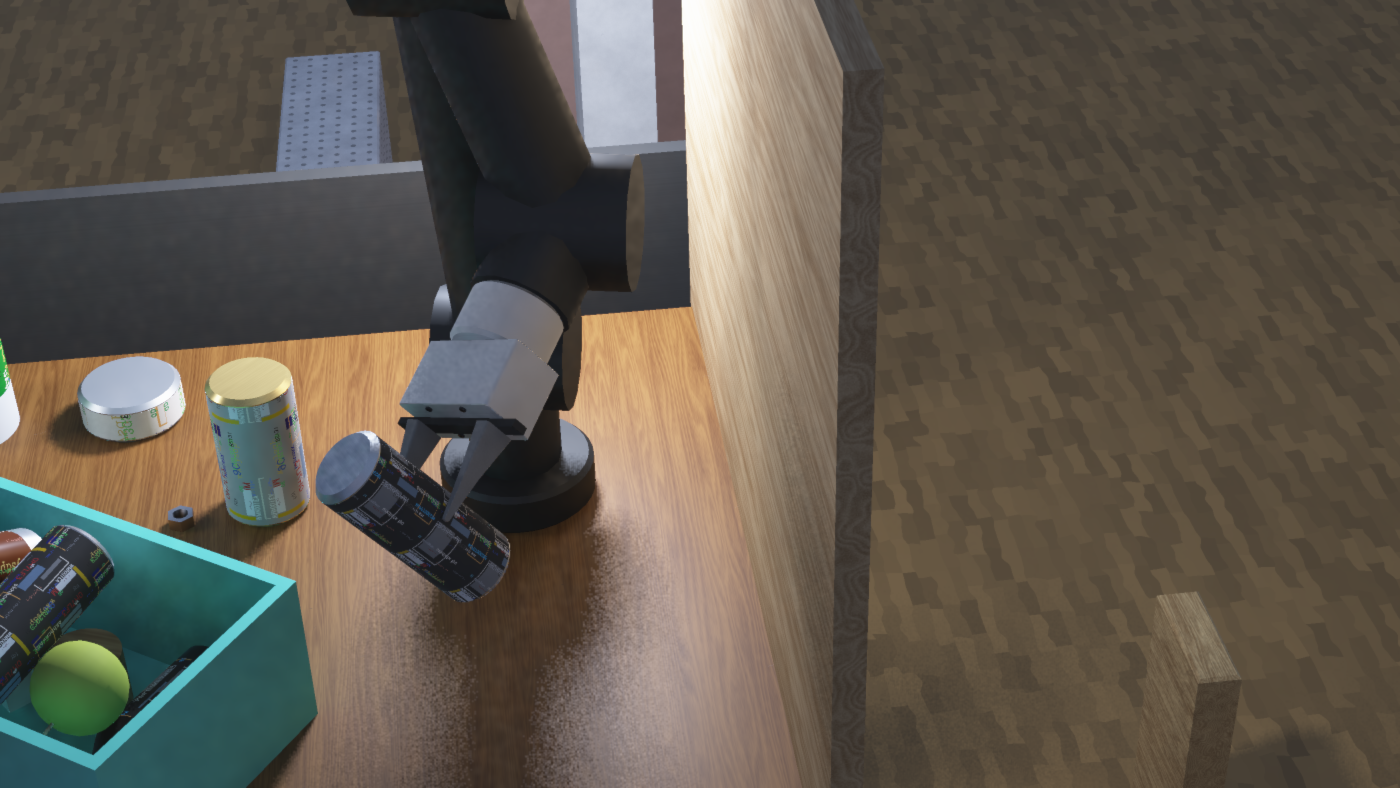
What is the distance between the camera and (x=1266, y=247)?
381.6 cm

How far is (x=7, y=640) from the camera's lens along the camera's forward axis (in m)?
1.370

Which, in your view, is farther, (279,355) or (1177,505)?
(1177,505)

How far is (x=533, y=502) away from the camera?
1640mm

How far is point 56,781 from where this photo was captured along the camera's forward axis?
131.1 centimetres

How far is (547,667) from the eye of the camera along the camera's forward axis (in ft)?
5.015

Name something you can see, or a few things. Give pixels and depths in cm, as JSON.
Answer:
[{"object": "can", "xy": [411, 517], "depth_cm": 131.6}]

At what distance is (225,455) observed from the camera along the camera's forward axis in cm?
163.6

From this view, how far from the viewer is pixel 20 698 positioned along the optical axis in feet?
4.914

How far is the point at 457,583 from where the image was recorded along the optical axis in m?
1.356

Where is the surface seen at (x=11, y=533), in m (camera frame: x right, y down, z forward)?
(-0.473, 0.096, 1.459)

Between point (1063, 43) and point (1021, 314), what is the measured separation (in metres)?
1.098

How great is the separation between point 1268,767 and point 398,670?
156.4 centimetres

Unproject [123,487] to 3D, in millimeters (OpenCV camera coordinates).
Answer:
(-467, 76, 1719)

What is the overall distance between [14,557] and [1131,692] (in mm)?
1788

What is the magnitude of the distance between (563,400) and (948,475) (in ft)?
5.731

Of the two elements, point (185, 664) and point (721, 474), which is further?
point (721, 474)
